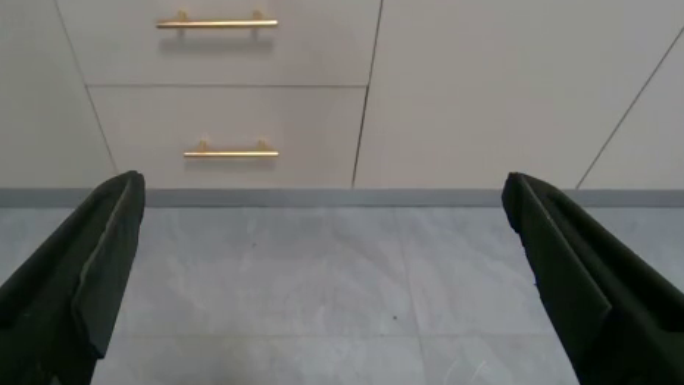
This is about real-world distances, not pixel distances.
dist the spot at pixel <108, 372> to the spot at pixel <490, 268>: 70.0 cm
Euclidean the spot at pixel <464, 99>–the spot at pixel <368, 291>: 37.3 cm
less depth (the spot at pixel <108, 372> vs the spot at pixel <383, 191>): the spot at pixel <108, 372>
the spot at pixel <490, 268> range from camera: 93.3 cm
